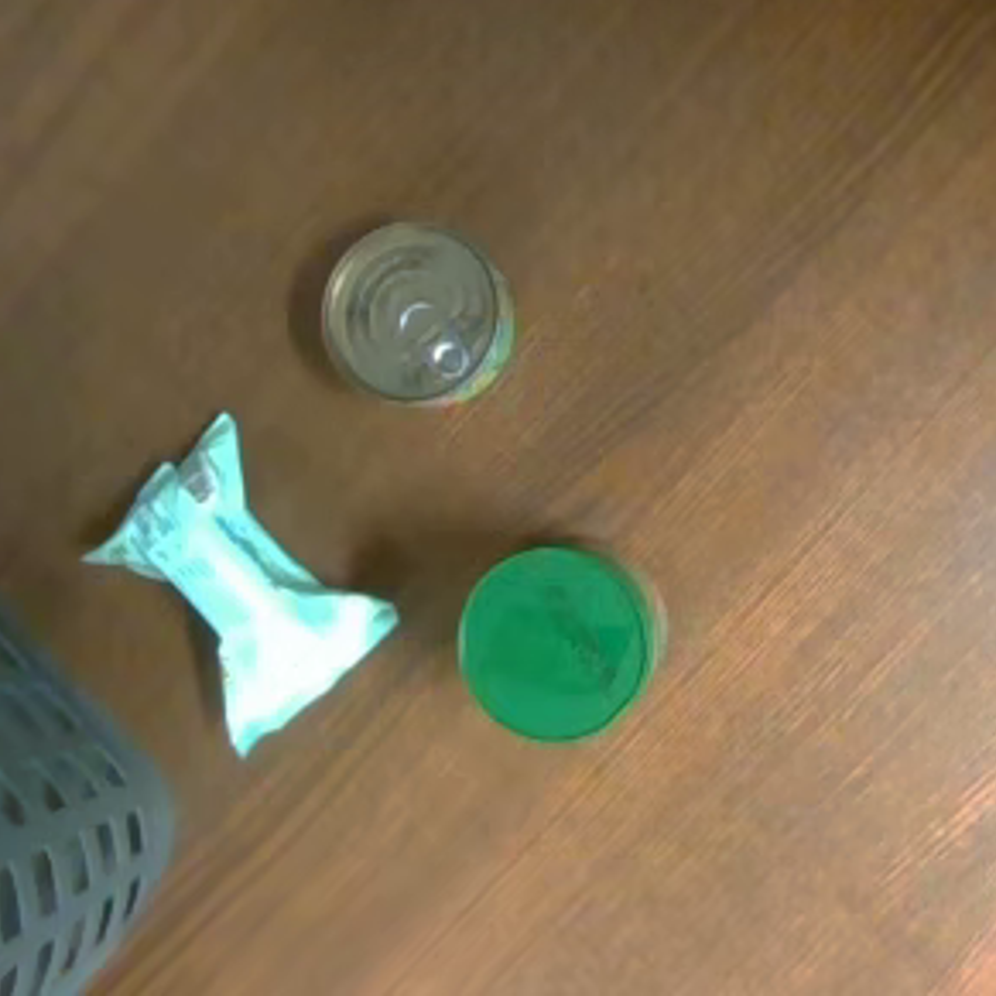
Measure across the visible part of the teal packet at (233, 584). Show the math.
Real size ≈ 11.5 cm
Endpoints: (147, 482), (324, 691)
Size in pixels = √((324 − 147)² + (691 − 482)²) = 274 px
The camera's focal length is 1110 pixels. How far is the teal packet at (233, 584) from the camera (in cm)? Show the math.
Distance from the camera = focal length × real size ÷ size in pixels = 1110 × 11.5 ÷ 274 = 46.6 cm
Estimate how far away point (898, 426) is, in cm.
44.6
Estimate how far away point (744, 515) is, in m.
0.453
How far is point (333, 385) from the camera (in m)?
0.491
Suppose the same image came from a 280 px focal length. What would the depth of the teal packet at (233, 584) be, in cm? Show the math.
Distance from the camera = focal length × real size ÷ size in pixels = 280 × 11.5 ÷ 274 = 11.8 cm
